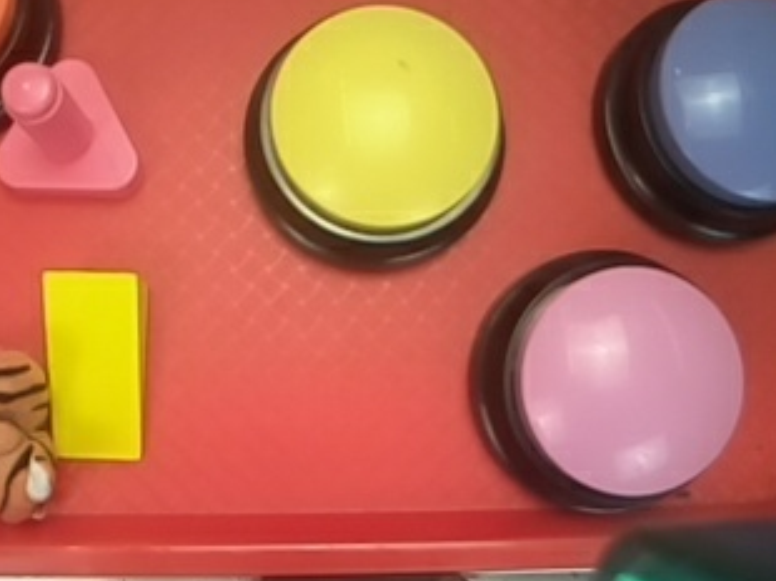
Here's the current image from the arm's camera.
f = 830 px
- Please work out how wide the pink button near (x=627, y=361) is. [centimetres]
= 7.0
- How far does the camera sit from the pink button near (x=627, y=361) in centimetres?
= 25.0
